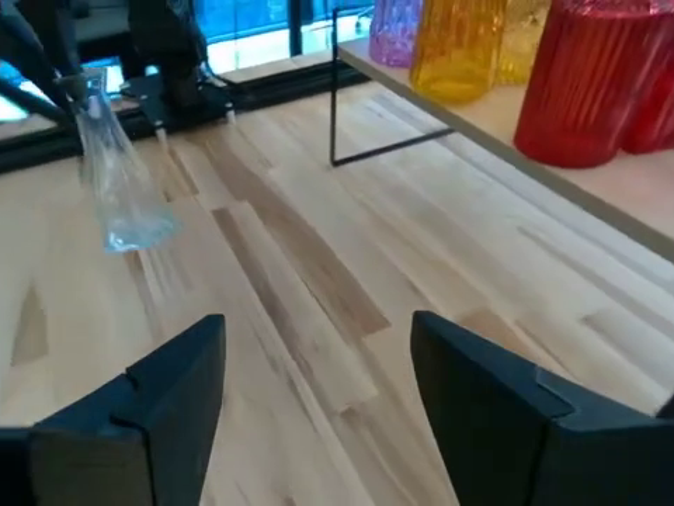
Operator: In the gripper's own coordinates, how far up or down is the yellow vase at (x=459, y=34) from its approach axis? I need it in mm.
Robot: Up: 89 mm.
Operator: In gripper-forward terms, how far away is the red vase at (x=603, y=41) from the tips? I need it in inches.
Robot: 6.4 in.
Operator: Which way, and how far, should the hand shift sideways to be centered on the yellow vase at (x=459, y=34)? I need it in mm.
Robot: Right: 120 mm.
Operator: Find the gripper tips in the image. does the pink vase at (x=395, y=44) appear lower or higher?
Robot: Higher.
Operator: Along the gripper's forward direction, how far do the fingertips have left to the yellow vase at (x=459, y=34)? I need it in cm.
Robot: 26.3 cm.
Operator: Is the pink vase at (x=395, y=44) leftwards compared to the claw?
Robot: No.
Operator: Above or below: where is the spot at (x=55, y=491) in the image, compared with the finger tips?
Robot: Below.
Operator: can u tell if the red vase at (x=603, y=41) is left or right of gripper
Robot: Right.
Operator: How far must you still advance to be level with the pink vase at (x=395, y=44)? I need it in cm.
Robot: 34.7 cm.
